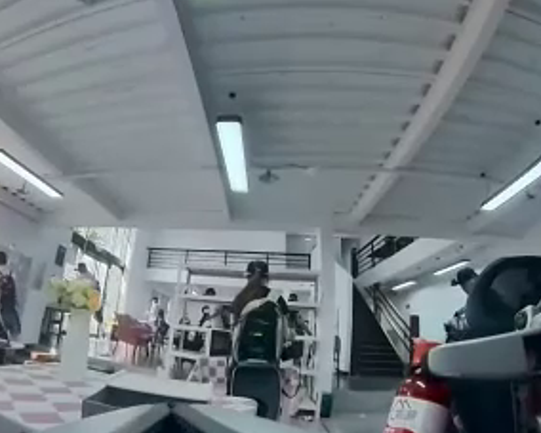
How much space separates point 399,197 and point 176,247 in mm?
4227

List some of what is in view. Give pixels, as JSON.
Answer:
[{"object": "bottle", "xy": [410, 411]}]

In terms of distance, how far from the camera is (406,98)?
8.465ft

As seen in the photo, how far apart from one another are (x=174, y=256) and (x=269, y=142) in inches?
142.08

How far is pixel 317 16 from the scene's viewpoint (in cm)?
187.2

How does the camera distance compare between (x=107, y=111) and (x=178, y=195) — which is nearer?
(x=107, y=111)

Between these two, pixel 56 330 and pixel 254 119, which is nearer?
pixel 254 119

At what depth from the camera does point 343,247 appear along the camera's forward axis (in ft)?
24.43

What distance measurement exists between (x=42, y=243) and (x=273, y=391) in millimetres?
4971

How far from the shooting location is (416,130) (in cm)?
276.2

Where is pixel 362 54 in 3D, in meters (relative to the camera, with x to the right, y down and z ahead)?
(0.750, -1.228, 2.173)

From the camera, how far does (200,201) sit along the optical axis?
14.624 feet

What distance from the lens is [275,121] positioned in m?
2.86

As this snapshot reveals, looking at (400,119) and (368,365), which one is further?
(368,365)

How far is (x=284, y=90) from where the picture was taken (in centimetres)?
249.4

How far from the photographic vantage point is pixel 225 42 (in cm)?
200.8

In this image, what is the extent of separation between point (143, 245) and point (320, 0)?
5.65 meters

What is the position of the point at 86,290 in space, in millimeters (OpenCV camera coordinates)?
(-591, 239, 785)
